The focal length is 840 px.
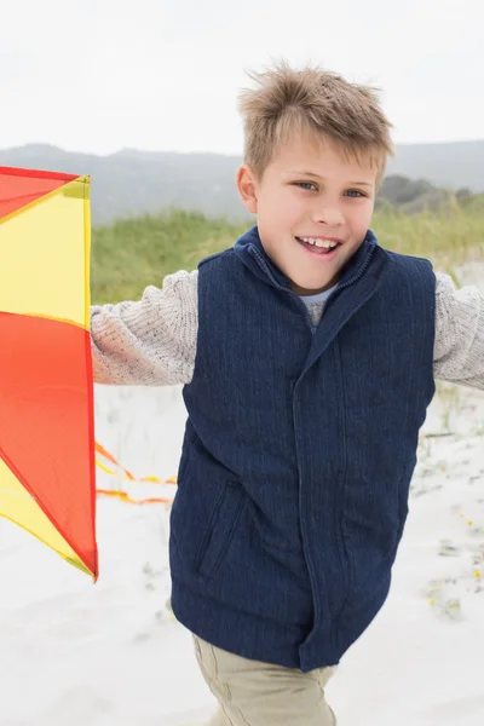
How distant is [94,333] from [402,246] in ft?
7.37

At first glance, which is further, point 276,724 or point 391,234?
point 391,234

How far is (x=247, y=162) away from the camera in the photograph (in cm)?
113

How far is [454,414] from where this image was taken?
2562 mm

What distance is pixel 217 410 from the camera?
1108 millimetres

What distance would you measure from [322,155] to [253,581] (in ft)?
1.81

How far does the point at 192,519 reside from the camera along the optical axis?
1.14 metres

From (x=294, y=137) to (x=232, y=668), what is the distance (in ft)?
2.30

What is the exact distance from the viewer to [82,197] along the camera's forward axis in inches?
38.6

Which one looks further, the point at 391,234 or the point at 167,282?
the point at 391,234

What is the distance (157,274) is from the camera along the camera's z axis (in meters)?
3.33

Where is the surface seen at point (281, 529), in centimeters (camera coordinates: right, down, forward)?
(5, 22, 109)

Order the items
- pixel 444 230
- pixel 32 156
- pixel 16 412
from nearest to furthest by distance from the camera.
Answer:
pixel 16 412 < pixel 444 230 < pixel 32 156

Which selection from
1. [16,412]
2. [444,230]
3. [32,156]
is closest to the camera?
[16,412]

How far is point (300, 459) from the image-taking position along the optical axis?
107 centimetres

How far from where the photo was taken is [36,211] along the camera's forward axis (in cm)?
98

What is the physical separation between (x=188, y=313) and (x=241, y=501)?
10.1 inches

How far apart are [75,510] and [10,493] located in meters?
0.10

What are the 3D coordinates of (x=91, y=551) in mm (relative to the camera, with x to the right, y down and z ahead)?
(-183, 229, 1025)

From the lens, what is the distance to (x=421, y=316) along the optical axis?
43.4 inches

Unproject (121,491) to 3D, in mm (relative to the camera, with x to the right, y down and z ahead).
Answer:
(-314, 337, 2201)

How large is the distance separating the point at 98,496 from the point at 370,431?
1316 mm

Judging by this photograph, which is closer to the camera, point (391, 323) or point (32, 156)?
point (391, 323)
